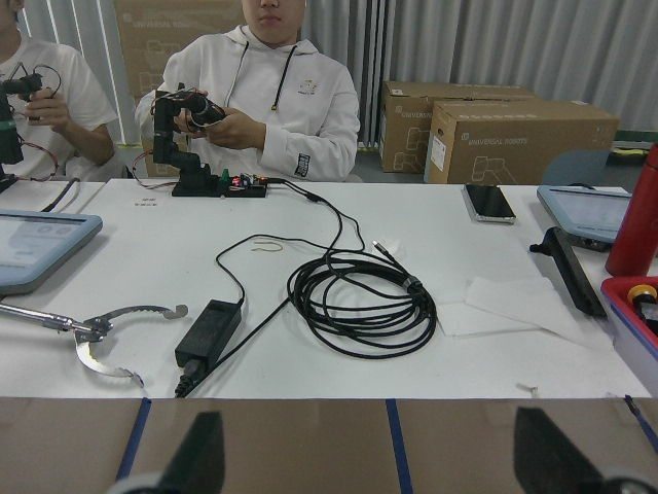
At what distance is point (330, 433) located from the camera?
0.44 m

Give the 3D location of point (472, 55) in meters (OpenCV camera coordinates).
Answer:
(0.919, -1.250, 3.112)

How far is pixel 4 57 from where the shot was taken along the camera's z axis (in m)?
1.27

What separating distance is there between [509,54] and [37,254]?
3.14 meters

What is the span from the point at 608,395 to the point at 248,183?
75.9 cm

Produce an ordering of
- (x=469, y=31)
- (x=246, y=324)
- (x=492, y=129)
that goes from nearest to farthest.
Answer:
(x=246, y=324) → (x=492, y=129) → (x=469, y=31)

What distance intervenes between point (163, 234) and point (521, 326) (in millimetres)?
626

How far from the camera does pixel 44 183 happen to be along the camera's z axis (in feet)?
3.42

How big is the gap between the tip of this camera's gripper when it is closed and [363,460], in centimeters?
28.9

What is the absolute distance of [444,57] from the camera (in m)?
3.09

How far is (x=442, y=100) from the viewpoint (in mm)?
2789

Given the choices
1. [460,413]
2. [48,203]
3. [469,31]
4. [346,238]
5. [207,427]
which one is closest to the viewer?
[207,427]

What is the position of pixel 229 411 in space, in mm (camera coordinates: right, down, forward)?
(-97, 157, 457)

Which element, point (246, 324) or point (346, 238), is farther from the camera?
point (346, 238)

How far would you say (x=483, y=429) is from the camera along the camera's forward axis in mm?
448

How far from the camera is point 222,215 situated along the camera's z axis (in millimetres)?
945

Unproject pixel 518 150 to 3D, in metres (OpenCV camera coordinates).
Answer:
(0.997, -0.512, 2.544)

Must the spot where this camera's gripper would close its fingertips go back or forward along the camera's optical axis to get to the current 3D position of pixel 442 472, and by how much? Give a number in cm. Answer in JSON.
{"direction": "forward", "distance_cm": 25.0}

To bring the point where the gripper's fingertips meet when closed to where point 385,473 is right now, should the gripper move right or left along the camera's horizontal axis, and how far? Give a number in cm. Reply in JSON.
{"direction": "right", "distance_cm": 3.4}

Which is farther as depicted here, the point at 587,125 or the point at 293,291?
the point at 587,125

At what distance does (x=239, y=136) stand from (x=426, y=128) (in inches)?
76.42

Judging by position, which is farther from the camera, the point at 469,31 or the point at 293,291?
the point at 469,31

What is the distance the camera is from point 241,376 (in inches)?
23.40

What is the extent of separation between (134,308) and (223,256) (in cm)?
18.5

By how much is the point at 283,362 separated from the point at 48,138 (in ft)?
3.42

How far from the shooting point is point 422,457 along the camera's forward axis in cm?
42.1

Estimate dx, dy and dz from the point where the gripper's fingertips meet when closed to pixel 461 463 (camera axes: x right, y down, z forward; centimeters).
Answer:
(10.2, 13.2, 25.8)
